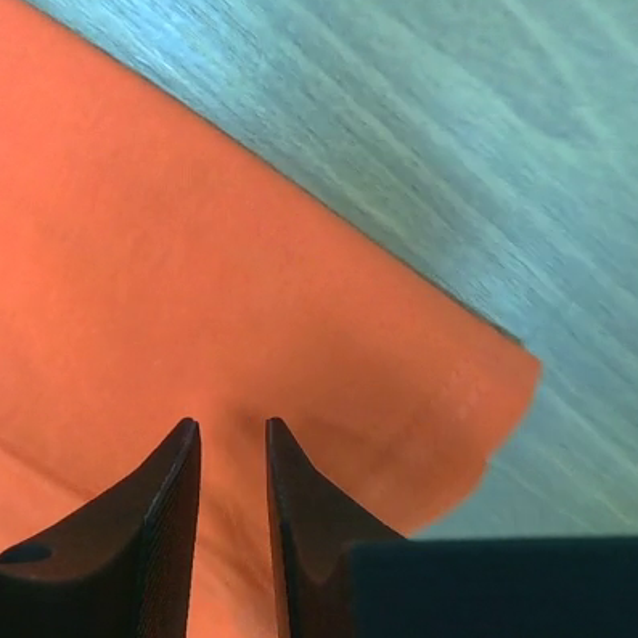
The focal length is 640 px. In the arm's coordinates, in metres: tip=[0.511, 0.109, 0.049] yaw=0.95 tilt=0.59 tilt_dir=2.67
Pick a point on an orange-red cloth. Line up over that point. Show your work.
Orange-red cloth: pixel (10, 264)
Where the gripper would land: (242, 400)
Gap right in the image: about -0.061 m
Gap up in the image: about 0.037 m
Image right, in the arm's axes = (cos(yaw), sin(yaw)) = (cos(0.95), sin(0.95)) = (0.582, 0.813)
Image up, in the arm's axes = (-sin(yaw), cos(yaw)) = (-0.813, 0.582)
Move = gap right * image right + gap up * image up = -0.061 * (0.582, 0.813) + 0.037 * (-0.813, 0.582) = (-0.066, -0.028) m
Target = tip + move = (0.511, 0.109) + (-0.066, -0.028) = (0.445, 0.081) m
Distance to move = sqrt((-0.066)^2 + (-0.028)^2) = 0.072 m
Lined up before moving (within 0.02 m)? 0.072 >= 0.02, so no
